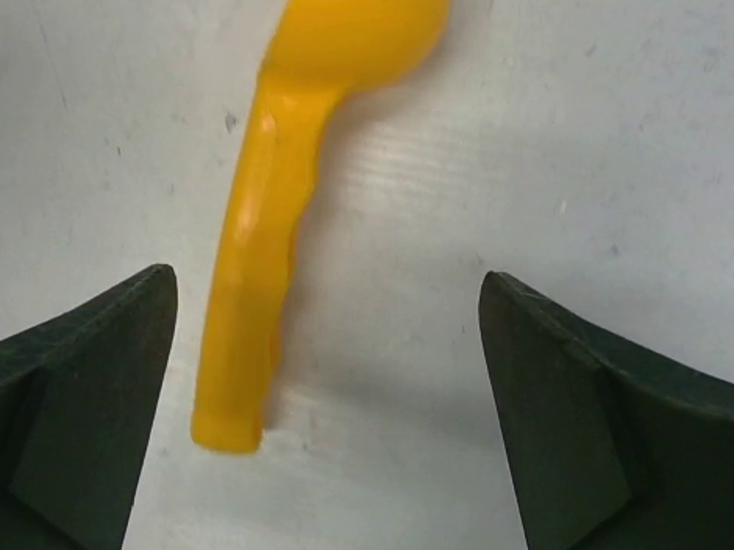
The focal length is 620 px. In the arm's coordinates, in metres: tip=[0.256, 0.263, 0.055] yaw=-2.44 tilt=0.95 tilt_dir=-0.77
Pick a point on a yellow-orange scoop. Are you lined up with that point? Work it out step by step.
Yellow-orange scoop: at (366, 14)
Spot straight below the gripper: (351, 276)
Offset right in the image ≈ 0.008 m
Offset up in the image ≈ 0.069 m
Image right, in the arm's axes = (cos(yaw), sin(yaw)) = (cos(-2.44), sin(-2.44)) = (-0.764, -0.645)
Image up, in the arm's axes = (-sin(yaw), cos(yaw)) = (0.645, -0.764)
Move = offset right × image right + offset up × image up = 0.008 × (-0.764, -0.645) + 0.069 × (0.645, -0.764) = (0.038, -0.058) m
Goal = tip + move = (0.256, 0.263) + (0.038, -0.058) = (0.294, 0.205) m
Length of the move = √(0.038² + (-0.058)²) = 0.069 m
Lined up (within 0.02 m)? 0.069 ≥ 0.02, so no
